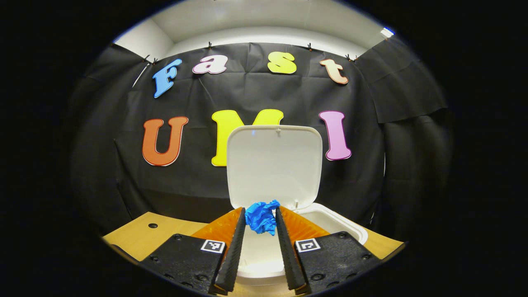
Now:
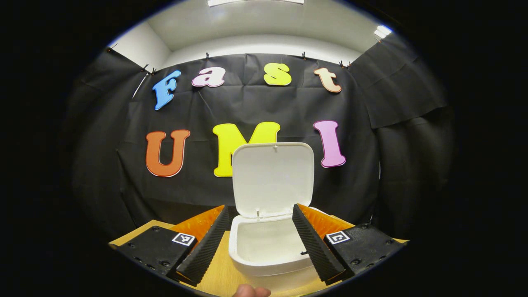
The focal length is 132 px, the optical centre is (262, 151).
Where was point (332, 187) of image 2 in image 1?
[337, 182]
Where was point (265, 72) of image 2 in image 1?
[269, 60]
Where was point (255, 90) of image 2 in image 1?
[258, 77]
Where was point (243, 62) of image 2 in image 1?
[246, 50]
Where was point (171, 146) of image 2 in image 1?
[168, 134]
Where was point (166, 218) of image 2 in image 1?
[162, 210]
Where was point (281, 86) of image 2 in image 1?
[285, 74]
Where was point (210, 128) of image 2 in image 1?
[210, 114]
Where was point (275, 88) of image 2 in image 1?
[279, 76]
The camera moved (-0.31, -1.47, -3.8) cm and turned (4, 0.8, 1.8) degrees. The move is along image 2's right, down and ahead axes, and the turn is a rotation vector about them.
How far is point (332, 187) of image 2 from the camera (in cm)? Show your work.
Match in image 1: (337, 182)
Lens distortion: too large to triangulate
Depth by eye ≈ 64.5 cm
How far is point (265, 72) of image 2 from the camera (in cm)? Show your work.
Match in image 1: (269, 60)
Lens distortion: too large to triangulate
Depth by eye ≈ 72.2 cm
